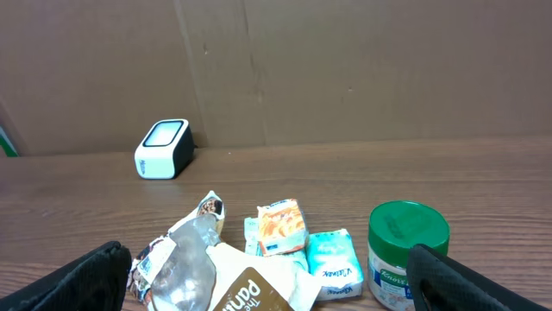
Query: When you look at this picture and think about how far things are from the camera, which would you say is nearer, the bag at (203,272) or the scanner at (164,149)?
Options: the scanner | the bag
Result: the bag
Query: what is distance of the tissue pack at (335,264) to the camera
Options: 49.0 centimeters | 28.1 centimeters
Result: 28.1 centimeters
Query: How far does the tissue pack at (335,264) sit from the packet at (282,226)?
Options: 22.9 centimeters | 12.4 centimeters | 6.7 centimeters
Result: 6.7 centimeters
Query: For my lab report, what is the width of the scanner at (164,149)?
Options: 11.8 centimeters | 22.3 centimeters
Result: 11.8 centimeters
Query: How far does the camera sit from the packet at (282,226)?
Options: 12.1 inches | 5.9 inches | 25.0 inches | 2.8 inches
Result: 12.1 inches
